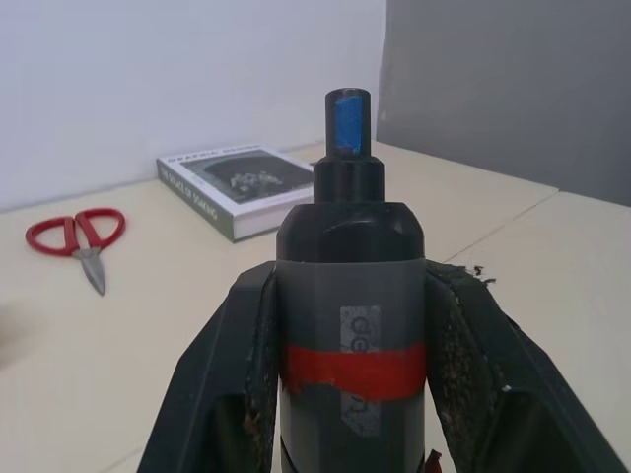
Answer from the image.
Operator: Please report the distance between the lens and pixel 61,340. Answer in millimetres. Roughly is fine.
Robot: 260
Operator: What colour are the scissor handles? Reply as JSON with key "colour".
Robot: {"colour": "red"}
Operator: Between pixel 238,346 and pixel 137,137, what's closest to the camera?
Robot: pixel 238,346
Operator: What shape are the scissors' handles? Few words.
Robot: Rounded, closed loops
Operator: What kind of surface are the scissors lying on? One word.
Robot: Table
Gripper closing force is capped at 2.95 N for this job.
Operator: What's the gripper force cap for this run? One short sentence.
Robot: The gripper closing force is capped at 2.95 N.
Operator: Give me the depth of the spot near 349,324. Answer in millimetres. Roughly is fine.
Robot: 73
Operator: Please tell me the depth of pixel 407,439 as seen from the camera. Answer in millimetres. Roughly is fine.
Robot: 79
